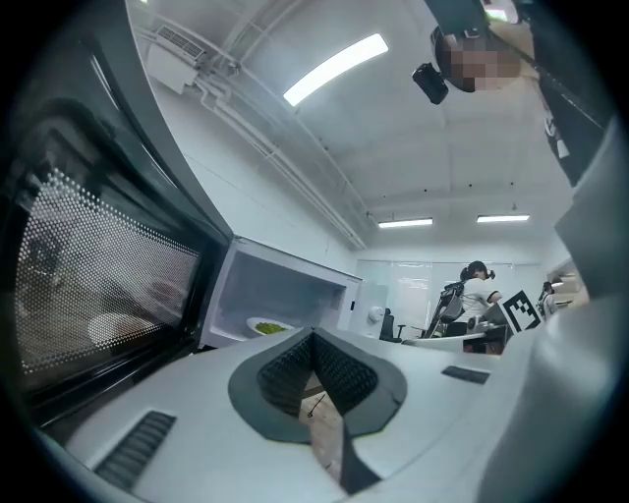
What's the distance from my viewpoint to the spot at pixel [391, 190], in metres? Just the number. 3.32
What's the distance from my viewpoint to the spot at pixel [213, 161], in metres? Just the number. 1.80
What's the distance from my viewpoint to the spot at pixel [283, 200], in metres? Just the number. 2.78
What's the distance from my viewpoint to the spot at pixel [357, 224], in metres? Just the number. 4.27
What's the distance from my viewpoint to the spot at pixel [229, 151], in metres? Just the number. 1.95
